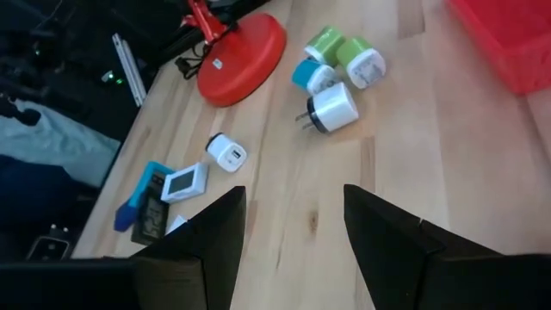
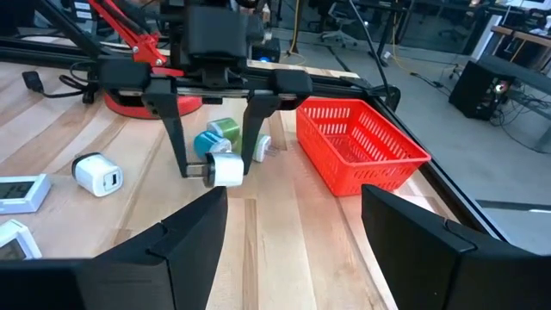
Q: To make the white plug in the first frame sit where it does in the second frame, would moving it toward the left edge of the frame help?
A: yes
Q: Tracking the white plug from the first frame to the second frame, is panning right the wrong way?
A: yes
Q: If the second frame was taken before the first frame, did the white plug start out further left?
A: yes
